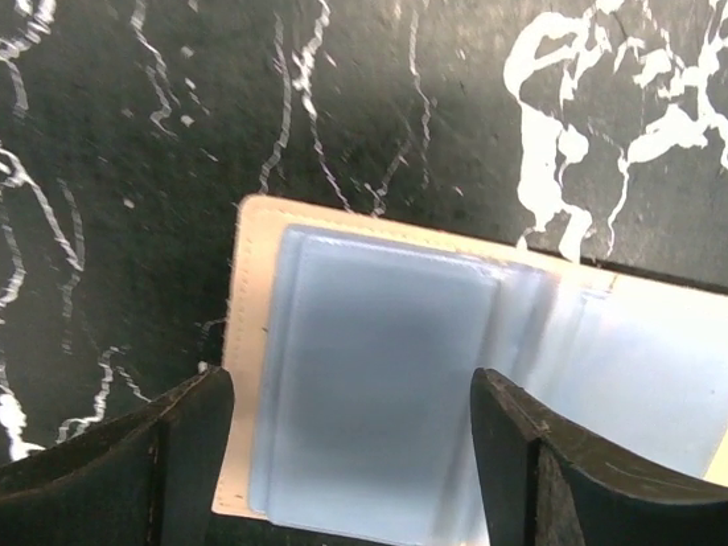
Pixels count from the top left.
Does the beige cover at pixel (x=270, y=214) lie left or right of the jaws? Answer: Left.
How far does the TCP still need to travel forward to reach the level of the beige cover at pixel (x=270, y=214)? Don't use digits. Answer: Four centimetres.
